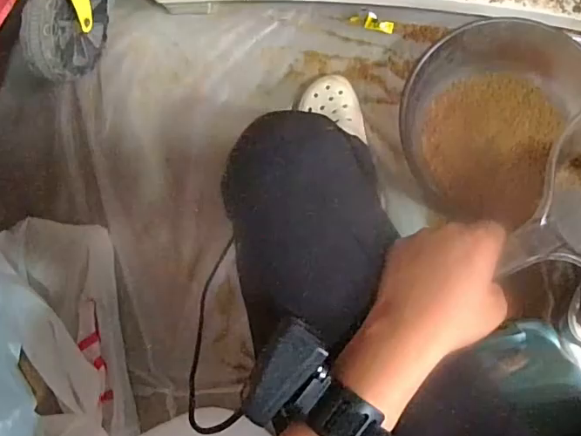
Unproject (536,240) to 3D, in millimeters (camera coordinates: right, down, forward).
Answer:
(191, 16, 385)

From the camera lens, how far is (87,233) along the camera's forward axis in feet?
2.79

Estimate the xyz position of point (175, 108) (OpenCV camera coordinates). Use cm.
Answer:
(-21.9, -19.7, 95.3)

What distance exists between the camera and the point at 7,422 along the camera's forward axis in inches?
28.44

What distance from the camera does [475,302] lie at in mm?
338

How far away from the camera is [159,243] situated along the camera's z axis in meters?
0.93

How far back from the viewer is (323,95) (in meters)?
0.83

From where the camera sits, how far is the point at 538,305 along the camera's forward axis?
0.77 m

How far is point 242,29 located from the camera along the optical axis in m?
0.93

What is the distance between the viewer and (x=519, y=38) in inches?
31.19

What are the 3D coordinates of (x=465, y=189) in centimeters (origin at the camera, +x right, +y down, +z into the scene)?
(27.9, -4.7, 82.4)

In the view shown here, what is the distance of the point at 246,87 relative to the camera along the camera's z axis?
92.5 cm
